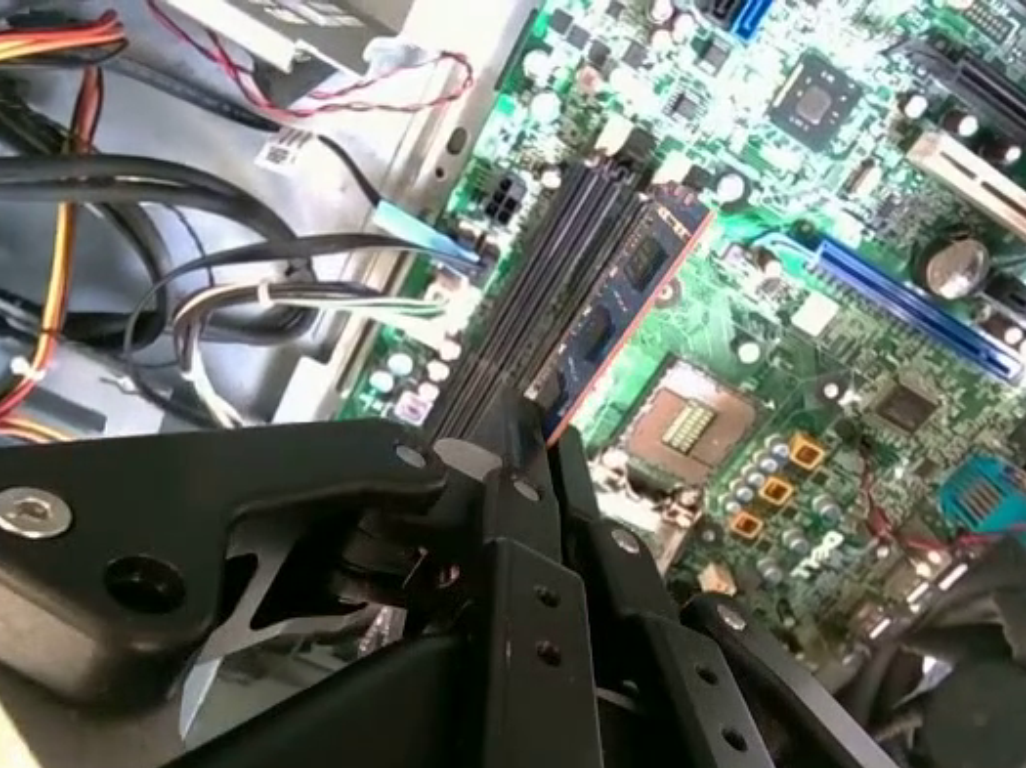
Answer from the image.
Input: How wide is the processor chip at [817, 98], so I know how far to open the claw?
Output: Roughly 2.2 cm
Input: What's the camera's distance to the processor chip at [817, 98]?
Output: Roughly 23.7 cm
